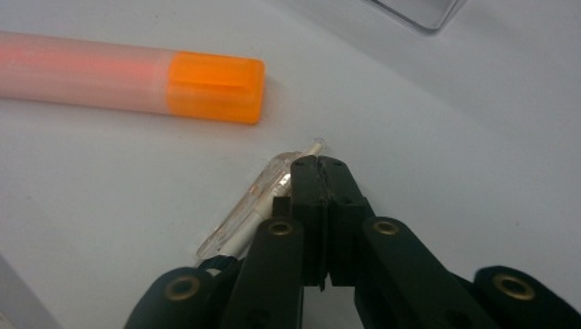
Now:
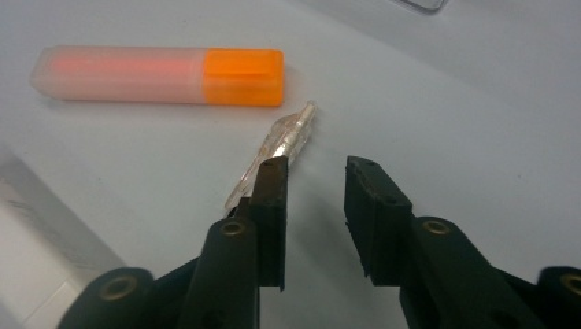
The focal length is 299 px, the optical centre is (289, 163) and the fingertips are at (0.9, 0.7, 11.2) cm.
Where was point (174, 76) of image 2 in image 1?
[133, 80]
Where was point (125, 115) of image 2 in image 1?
[72, 121]
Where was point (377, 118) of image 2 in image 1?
[366, 146]
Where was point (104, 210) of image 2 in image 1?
[33, 240]
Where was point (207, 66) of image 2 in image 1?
[174, 72]
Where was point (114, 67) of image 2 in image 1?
[60, 64]
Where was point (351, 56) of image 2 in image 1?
[341, 73]
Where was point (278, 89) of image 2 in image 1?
[256, 105]
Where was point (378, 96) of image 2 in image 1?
[369, 121]
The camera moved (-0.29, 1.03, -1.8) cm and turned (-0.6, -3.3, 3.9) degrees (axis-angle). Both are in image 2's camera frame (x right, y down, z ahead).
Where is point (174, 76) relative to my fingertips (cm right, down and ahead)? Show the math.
Same point in image 1: (133, 80)
Lens distortion: small
Corrected for the turn = (133, 80) rotated by (0.6, 3.3, -3.9) degrees = (149, 89)
Disparity in x = 149 − 174 = -25 px
Pixels from centre = 149 − 289 = -140 px
Depth = (focal length × move right − pixels from centre × move ahead) / disparity = (299 × (-0.29) − (-140) × (-1.8)) / (-25) = (-86.71 − 252) / (-25) = -338.71 / (-25) = 13.5 cm
Right of the camera = (x − centre x) × depth / focal length = (174 − 289) × 13.5 / 299 = -5.2 cm
Down from the camera = (y − centre y) × depth / focal length = (76 − 163) × 13.5 / 299 = -3.9 cm
Offset = (right, down, depth) − fingertips = (-5.2, -3.9, 13.5) − (0.9, 0.7, 11.2) = (-6.1, -4.6, 2.3) cm
Would closing now pinch that exact spot? no
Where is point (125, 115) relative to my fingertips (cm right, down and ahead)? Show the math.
Same point in image 1: (72, 121)
Lens distortion: small
Corrected for the turn = (72, 121) rotated by (0.6, 3.3, -3.9) degrees = (95, 133)
Disparity in x = 95 − 125 = -30 px
Pixels from centre = 95 − 289 = -194 px
Depth = (focal length × move right − pixels from centre × move ahead) / disparity = (299 × (-0.29) − (-194) × (-1.8)) / (-30) = (-86.71 − 349.2) / (-30) = -435.91 / (-30) = 14.5 cm
Right of the camera = (x − centre x) × depth / focal length = (125 − 289) × 14.5 / 299 = -8.0 cm
Down from the camera = (y − centre y) × depth / focal length = (115 − 163) × 14.5 / 299 = -2.3 cm
Offset = (right, down, depth) − fingertips = (-8.0, -2.3, 14.5) − (0.9, 0.7, 11.2) = (-8.9, -3.0, 3.3) cm
Would closing now pinch that exact spot? no
